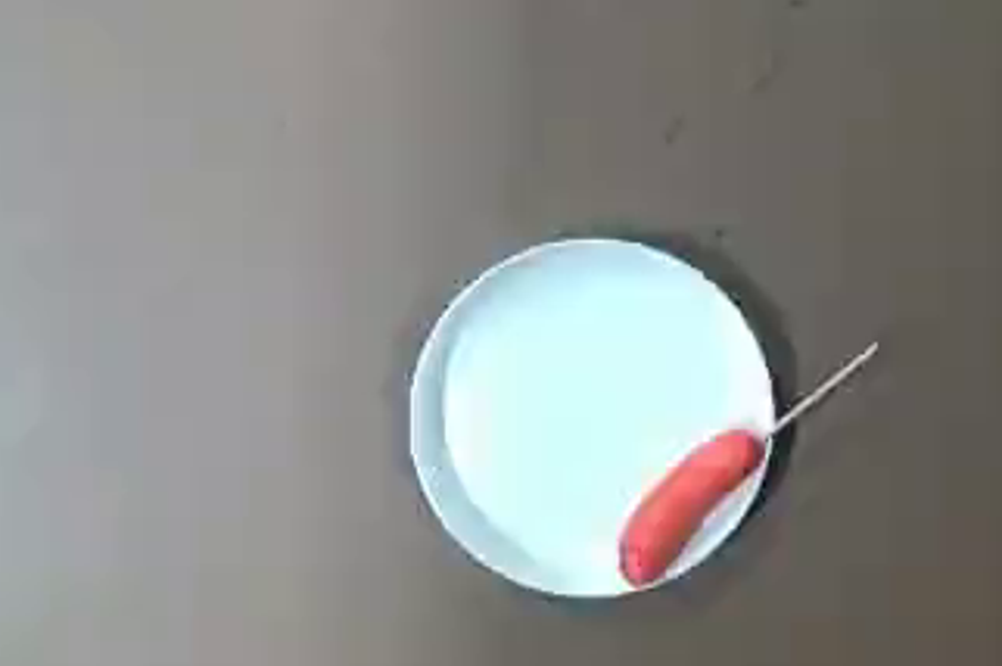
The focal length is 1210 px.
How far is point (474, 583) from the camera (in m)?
0.640
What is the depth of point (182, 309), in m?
0.609
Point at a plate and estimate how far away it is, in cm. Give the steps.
Location: (574, 371)
Edges: (463, 546), (690, 265)
Size in the image = sqrt((690 - 463)^2 + (546 - 265)^2) = 361 px
Actual size: about 18.4 cm
Distance = focal length * actual size / size in the image = 1210 * 18.4 / 361 = 61.7 cm
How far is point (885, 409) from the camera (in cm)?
63.0
